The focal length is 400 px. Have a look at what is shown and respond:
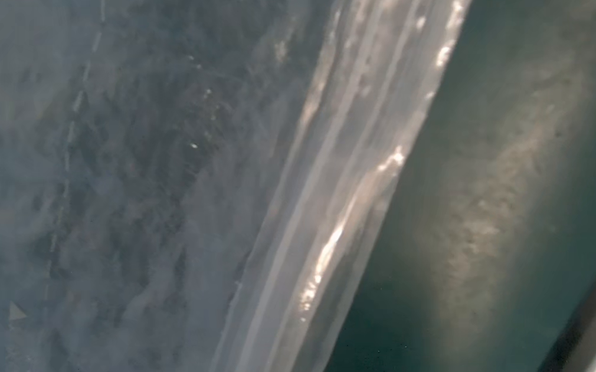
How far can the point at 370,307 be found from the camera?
0.388ft

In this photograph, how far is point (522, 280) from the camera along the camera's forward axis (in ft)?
0.368

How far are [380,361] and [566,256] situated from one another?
56 millimetres

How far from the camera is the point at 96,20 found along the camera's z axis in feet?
0.383

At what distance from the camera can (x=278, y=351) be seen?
0.124 metres

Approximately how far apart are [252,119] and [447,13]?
0.055 m

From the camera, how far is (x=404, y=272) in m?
0.116

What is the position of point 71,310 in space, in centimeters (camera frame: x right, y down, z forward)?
(-8.1, 4.2, 13.1)

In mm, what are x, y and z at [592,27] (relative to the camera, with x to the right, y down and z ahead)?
(68, -34, 103)

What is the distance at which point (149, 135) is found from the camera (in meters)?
0.120

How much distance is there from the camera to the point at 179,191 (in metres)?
0.121

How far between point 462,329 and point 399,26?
80mm

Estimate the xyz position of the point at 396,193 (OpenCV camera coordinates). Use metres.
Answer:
(0.027, 0.002, 0.113)

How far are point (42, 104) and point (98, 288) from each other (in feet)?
0.198

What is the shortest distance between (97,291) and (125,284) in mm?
12

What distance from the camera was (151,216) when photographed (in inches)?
4.85

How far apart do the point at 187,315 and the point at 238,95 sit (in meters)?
0.069

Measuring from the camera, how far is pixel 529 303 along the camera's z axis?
11.3 centimetres
